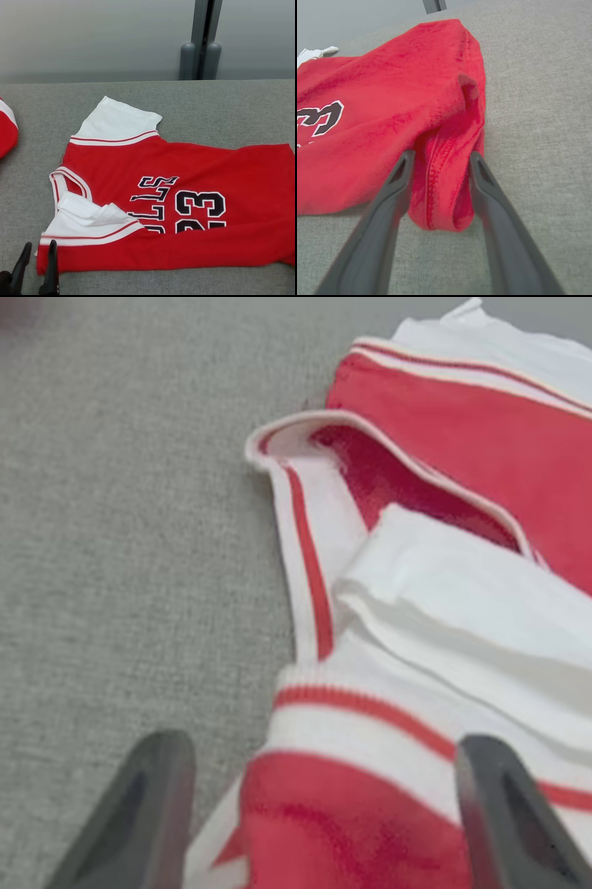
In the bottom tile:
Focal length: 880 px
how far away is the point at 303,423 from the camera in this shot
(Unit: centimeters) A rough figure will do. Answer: 23
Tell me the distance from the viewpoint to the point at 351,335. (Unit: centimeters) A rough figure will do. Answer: 33
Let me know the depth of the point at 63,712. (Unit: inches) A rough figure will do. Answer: 6
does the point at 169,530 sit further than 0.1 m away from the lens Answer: Yes.
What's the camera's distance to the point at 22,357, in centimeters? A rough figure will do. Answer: 26
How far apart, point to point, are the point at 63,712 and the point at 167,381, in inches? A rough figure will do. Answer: 5
